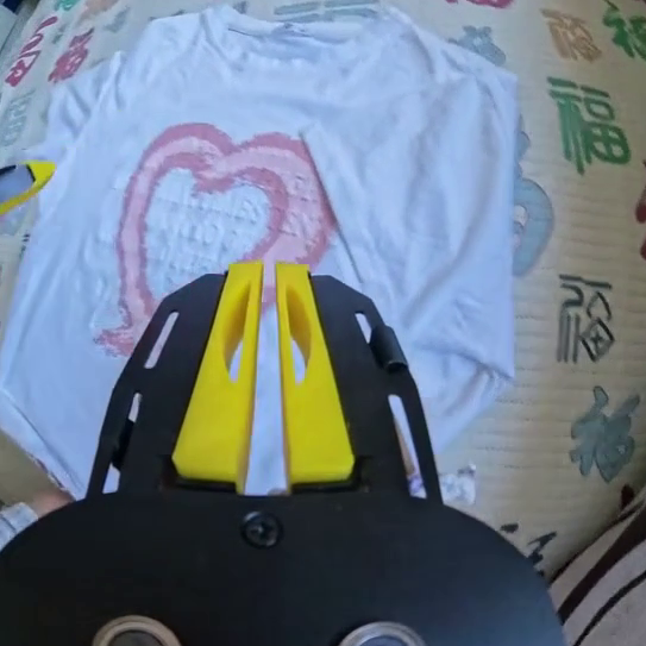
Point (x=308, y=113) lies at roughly 27 centimetres from the camera.
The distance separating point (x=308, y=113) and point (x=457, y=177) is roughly 14 centimetres.
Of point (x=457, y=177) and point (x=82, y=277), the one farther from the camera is point (x=82, y=277).
